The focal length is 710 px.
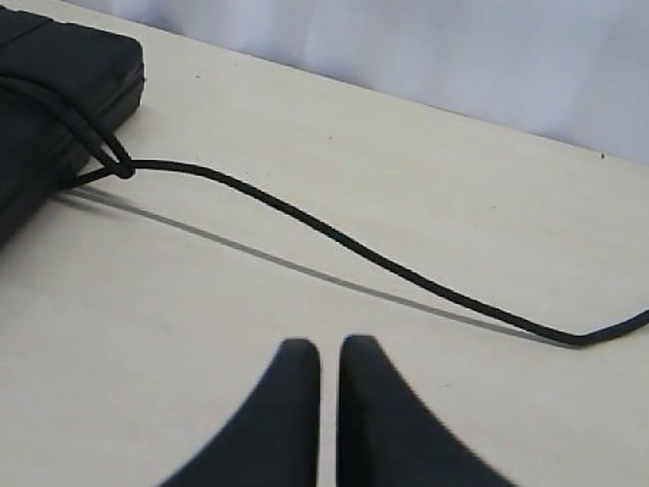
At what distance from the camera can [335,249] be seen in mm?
475

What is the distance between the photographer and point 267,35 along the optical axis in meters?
0.720

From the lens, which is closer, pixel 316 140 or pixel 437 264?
pixel 437 264

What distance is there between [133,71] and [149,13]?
0.242 m

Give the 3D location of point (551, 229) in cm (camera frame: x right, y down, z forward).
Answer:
(17.6, -1.1, 55.8)

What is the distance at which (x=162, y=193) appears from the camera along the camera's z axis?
486 millimetres

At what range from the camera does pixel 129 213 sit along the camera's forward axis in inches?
18.08

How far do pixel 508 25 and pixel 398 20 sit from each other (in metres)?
0.101

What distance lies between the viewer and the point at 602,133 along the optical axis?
694 millimetres

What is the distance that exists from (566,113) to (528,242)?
21.6 centimetres

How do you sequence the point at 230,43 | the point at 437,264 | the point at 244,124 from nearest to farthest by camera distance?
1. the point at 437,264
2. the point at 244,124
3. the point at 230,43

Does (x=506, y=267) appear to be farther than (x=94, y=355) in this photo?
Yes

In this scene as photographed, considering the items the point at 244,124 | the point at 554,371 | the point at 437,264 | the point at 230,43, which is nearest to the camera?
the point at 554,371

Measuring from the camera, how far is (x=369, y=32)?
693 mm

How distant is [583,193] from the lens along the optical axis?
62.1cm

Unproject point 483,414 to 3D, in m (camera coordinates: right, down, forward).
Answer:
(0.084, 0.090, 0.381)

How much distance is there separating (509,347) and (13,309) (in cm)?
28.0

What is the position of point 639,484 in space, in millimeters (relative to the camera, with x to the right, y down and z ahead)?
(157, 120, 365)

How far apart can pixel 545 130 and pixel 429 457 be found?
67.2 cm

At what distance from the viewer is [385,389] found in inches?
3.79

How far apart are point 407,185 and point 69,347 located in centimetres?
30.5

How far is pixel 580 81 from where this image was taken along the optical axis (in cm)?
67.1

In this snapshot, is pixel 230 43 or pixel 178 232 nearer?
pixel 178 232
